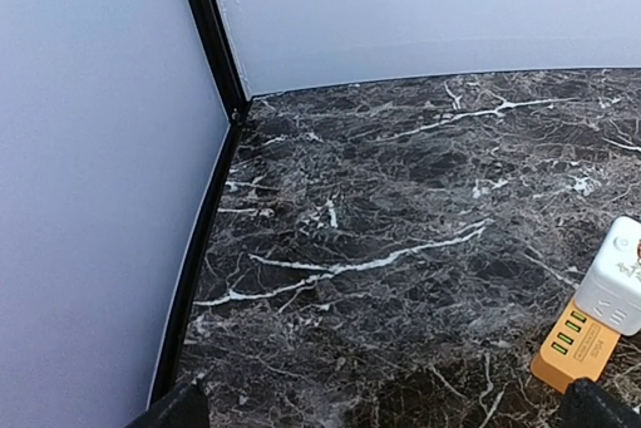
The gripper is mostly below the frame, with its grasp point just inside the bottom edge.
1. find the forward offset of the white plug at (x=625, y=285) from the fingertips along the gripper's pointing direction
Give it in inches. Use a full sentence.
Depth-wise, along the approach, the white plug at (x=625, y=285) lies in front of the fingers by 5.2 inches.
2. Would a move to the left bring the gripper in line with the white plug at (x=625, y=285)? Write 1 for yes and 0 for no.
0
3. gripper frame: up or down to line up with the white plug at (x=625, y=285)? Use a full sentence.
To aim directly at the white plug at (x=625, y=285), the end effector must shift, in its own frame, down.
